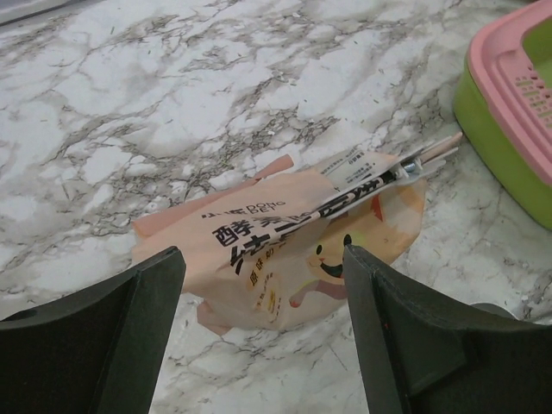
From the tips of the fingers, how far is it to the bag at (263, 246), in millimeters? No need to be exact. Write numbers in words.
Sixty-three millimetres.
